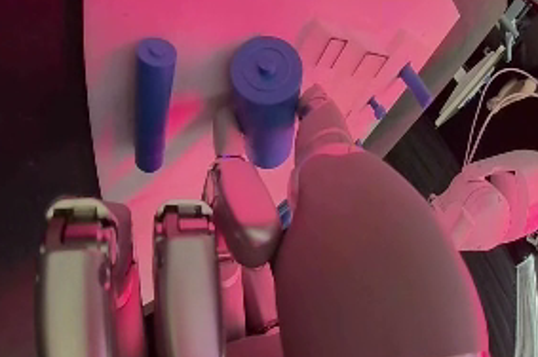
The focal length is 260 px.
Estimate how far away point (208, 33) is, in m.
0.097
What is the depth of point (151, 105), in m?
0.087
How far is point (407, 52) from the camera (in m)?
0.245
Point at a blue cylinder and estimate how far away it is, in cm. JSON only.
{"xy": [156, 59], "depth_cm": 7.8}
